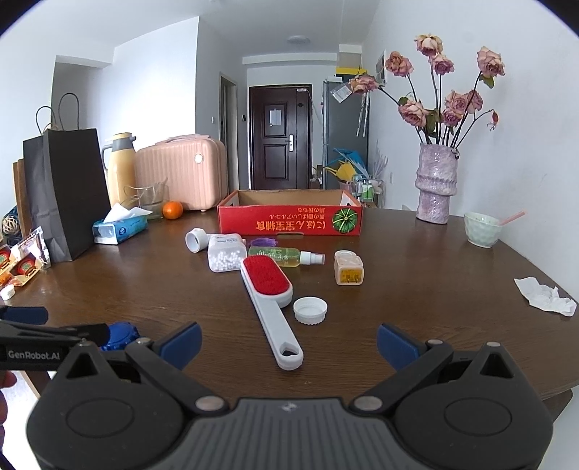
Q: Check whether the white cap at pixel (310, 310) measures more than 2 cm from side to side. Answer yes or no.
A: Yes.
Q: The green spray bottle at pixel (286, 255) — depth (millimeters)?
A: Around 450 mm.
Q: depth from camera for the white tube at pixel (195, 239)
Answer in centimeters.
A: Around 52.9 cm.
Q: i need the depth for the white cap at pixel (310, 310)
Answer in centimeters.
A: Around 32.2 cm.
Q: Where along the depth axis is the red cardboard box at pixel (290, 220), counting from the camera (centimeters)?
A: Around 59.7 cm.
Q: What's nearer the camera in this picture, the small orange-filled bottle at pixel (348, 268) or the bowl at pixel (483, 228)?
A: The small orange-filled bottle.
